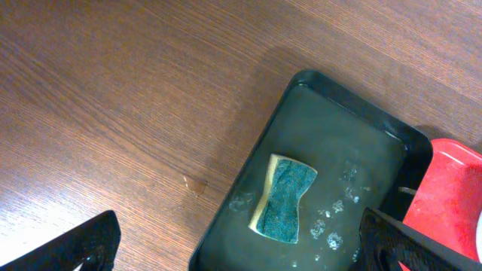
**Question:** To turn away from the red tray located at (x=442, y=215), should the wrist camera pan left or right? Format: JSON
**Answer:** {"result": "left"}

**Question:** If a tag for the gripper must sit beside it facing away from the sponge, should it go on the gripper's left or right side? Format: JSON
**Answer:** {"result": "left"}

**Question:** If the gripper slid straight sideways into the sponge, which side of the sponge, as the camera sees it, would take the hit, left or right? Format: JSON
**Answer:** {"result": "left"}

